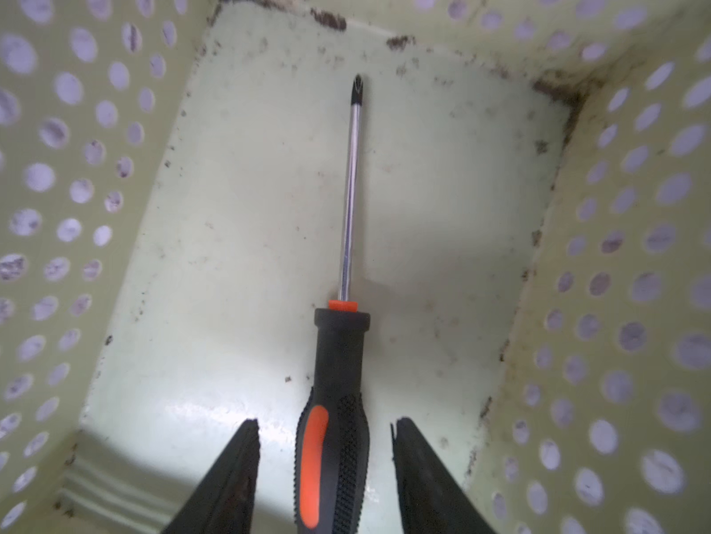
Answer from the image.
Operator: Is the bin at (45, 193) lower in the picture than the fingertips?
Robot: No.
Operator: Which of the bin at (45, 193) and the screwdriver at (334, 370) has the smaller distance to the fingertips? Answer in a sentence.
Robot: When the bin at (45, 193) and the screwdriver at (334, 370) are compared by distance to the fingertips, the closer is the screwdriver.
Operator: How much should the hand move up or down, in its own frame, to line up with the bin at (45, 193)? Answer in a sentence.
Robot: The up/down offset of the bin at (45, 193) from the tool axis, in the end effector's frame, is 6.2 cm up.
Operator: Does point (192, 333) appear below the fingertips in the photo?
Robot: No.
